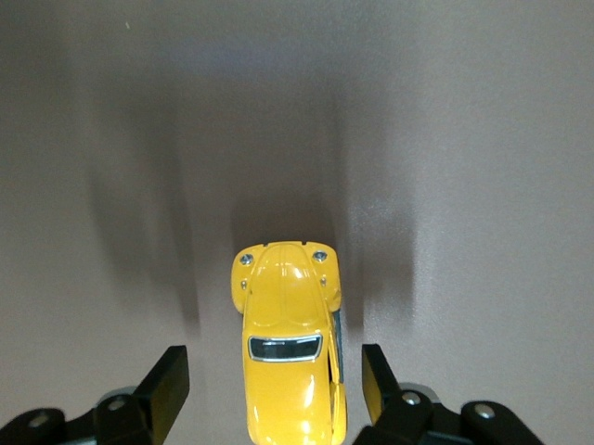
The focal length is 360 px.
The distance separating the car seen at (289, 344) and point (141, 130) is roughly 11.1 cm.
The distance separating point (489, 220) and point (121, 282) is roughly 17.0 cm.
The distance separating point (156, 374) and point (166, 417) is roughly 1.6 cm.
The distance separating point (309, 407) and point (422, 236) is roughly 8.4 cm.
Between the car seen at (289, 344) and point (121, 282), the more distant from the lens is point (121, 282).
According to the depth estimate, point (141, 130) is 15.7 cm from the camera.
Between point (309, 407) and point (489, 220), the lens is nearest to point (309, 407).
